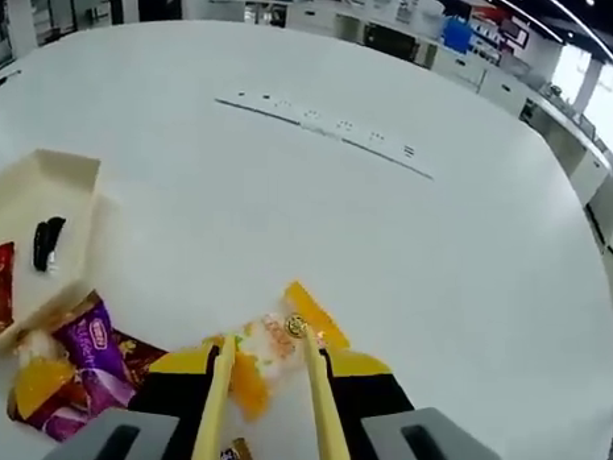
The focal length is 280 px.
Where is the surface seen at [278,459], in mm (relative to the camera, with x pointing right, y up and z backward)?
(-10, -124, -113)

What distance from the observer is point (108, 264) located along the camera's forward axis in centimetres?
16.4

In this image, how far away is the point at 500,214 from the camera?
0.29 meters

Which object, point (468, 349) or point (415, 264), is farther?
point (415, 264)

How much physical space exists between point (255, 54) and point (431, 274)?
53.3 cm

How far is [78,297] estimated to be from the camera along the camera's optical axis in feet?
0.40

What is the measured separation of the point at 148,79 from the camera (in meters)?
0.37

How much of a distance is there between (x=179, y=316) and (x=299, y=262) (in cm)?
9.0

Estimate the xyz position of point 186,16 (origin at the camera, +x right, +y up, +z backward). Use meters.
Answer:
(-1.073, 2.072, -1.908)

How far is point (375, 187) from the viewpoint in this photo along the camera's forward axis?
0.868ft

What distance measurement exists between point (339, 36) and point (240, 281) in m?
2.41

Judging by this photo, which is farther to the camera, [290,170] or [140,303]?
[290,170]

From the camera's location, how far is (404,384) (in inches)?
5.97

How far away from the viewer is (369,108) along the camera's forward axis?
38.5cm

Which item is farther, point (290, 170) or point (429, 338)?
point (290, 170)

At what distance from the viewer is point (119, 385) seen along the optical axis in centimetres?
9.6

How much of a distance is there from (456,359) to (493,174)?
0.30 metres

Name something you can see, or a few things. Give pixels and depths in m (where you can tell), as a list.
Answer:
- orange packet (276, 344): 0.143 m
- cream hexagonal tray (30, 206)
